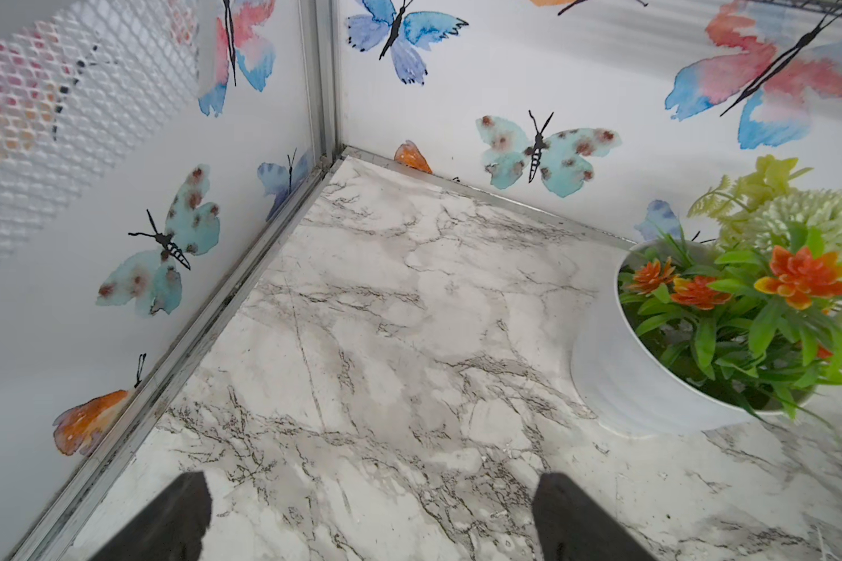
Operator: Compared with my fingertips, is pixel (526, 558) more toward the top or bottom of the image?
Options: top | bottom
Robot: bottom
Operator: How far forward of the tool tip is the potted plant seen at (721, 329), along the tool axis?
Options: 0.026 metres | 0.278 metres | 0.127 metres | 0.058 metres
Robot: 0.127 metres
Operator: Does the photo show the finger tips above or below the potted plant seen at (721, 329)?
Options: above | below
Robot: below
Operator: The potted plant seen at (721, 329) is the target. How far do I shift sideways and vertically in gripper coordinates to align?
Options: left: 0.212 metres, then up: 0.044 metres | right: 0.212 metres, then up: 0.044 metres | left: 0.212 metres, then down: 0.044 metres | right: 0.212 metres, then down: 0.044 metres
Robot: right: 0.212 metres, then down: 0.044 metres
